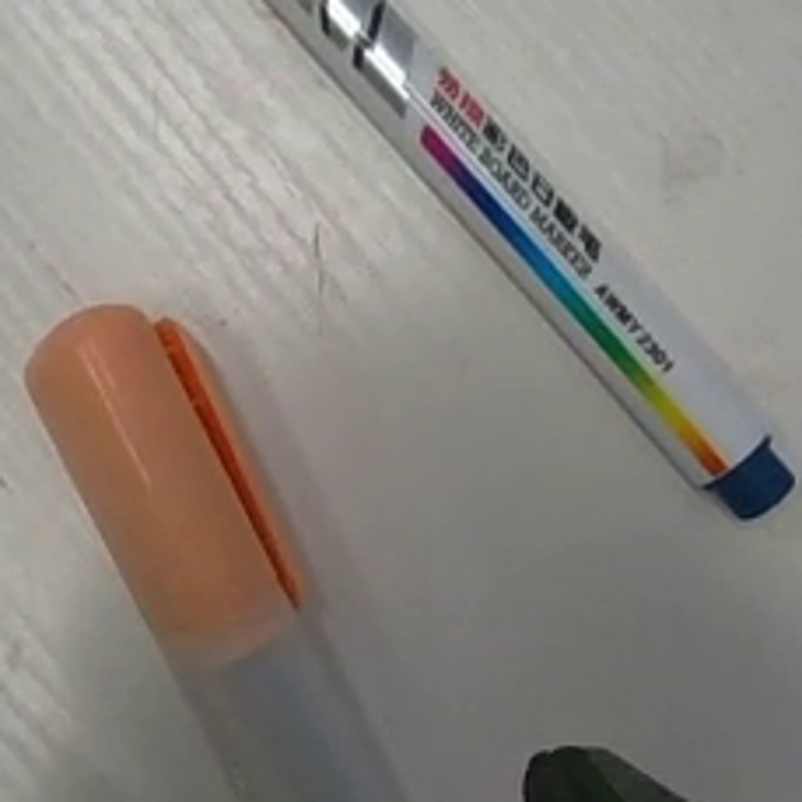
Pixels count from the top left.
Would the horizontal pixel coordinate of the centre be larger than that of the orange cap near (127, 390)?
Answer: Yes
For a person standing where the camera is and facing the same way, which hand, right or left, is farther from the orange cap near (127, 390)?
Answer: Right
